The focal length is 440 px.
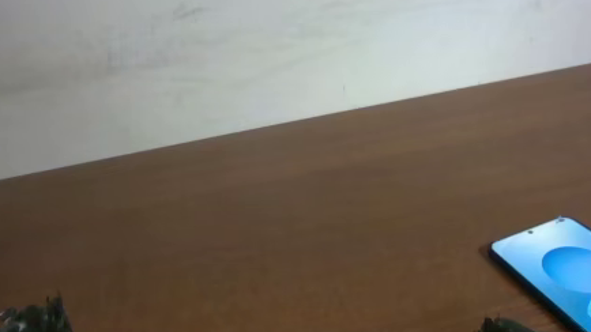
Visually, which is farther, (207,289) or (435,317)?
(207,289)

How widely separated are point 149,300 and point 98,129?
1.080 feet

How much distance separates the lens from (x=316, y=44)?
58.2cm

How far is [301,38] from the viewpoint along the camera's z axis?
0.58m

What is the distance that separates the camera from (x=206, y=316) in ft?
1.09

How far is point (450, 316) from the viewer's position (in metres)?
0.30

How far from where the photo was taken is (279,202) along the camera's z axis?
0.46 metres

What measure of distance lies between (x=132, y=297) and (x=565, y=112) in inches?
20.19

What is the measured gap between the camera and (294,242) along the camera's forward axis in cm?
39.4

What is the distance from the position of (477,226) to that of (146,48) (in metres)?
0.44

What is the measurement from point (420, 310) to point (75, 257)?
1.068 feet

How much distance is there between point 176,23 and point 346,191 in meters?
0.30

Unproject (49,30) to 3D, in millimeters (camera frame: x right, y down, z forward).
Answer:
(-301, -166, 535)

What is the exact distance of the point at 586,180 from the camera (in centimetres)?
40.7

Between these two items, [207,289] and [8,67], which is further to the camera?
[8,67]

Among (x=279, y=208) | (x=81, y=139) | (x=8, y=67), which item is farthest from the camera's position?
(x=81, y=139)

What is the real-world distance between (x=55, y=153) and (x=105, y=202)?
0.16 m

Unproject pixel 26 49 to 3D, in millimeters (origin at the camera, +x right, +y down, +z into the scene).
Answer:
(-335, -145, 542)

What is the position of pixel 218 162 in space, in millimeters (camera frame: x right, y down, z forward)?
(-97, -4, 557)

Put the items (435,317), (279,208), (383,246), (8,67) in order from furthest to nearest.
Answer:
(8,67)
(279,208)
(383,246)
(435,317)

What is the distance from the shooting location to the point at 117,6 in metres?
0.53

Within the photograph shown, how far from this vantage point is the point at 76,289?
0.38m
